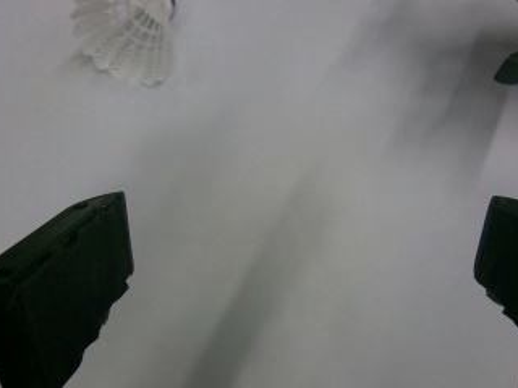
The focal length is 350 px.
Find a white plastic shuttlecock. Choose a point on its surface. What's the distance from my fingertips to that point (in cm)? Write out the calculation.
Where the fingertips would meet: pixel (300, 217), depth ≈ 11.4 cm
White plastic shuttlecock: pixel (123, 26), depth ≈ 25.4 cm
Forward = object depth − fingertip depth = 25.4 − 11.4 = 14.0 cm
Right of the fingertips ≈ -11.6 cm
Down from the fingertips ≈ -13.0 cm
Total distance = √(forward² + right² + down²) = √(14.0² + (-11.6)² + (-13.0)²) = 22.4 cm
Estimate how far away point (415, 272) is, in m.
0.221
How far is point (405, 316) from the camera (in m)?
0.211
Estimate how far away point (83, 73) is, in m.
0.243
